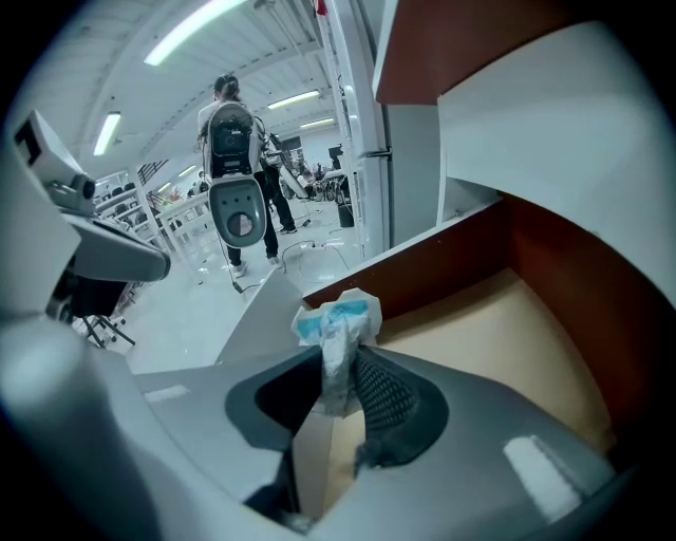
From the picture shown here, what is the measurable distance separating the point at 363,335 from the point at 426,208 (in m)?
0.347

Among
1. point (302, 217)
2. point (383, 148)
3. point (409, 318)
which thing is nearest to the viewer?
point (409, 318)

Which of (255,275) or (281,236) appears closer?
(255,275)

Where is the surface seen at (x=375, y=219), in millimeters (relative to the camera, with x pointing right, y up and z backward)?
(78, 114, -363)

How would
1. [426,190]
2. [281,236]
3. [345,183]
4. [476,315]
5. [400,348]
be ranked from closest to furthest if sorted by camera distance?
[476,315] → [400,348] → [426,190] → [345,183] → [281,236]

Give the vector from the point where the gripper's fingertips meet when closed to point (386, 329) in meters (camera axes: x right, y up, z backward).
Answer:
(0.071, -0.038, -0.116)

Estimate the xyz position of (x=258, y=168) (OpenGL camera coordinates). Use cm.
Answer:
(-53.6, 63.1, -85.4)

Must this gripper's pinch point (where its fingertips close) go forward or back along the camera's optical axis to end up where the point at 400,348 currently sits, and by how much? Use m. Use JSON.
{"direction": "forward", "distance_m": 0.081}

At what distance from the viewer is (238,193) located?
2.756 ft

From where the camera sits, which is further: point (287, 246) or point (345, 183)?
point (287, 246)

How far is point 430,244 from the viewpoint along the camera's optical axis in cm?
16.0

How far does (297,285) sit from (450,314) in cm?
99.4

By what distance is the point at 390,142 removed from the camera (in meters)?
0.265

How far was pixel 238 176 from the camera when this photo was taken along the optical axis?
2.544 ft

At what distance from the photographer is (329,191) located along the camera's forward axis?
3.396 meters

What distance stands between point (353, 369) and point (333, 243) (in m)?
1.454

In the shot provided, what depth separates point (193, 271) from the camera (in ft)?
5.189

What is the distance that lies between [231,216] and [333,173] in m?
1.053

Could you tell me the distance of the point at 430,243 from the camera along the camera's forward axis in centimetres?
15.9

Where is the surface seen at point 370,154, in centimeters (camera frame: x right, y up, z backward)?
(5.6, 22.7, -28.0)

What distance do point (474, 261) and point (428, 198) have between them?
0.726 feet

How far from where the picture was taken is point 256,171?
85.0cm

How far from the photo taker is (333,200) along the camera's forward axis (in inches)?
131.88

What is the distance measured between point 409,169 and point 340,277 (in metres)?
0.276

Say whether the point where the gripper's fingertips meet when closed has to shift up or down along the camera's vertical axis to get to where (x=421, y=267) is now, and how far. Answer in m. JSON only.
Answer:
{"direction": "up", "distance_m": 0.053}

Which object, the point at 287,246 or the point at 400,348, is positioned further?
the point at 287,246

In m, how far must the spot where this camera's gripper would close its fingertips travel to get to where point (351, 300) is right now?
0.033
